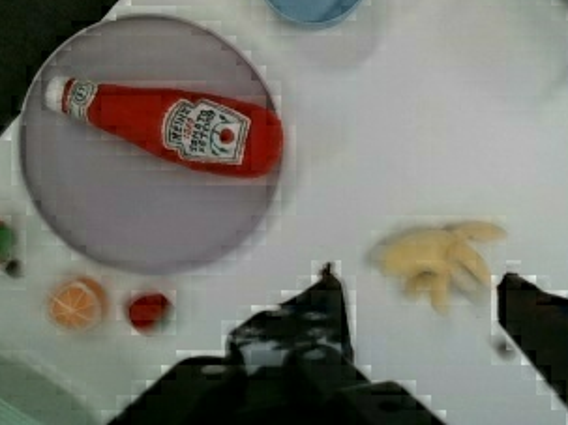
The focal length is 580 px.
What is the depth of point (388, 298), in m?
0.591
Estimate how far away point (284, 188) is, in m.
0.587
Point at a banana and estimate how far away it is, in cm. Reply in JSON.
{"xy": [435, 257], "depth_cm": 59.3}
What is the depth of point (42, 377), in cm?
58.6
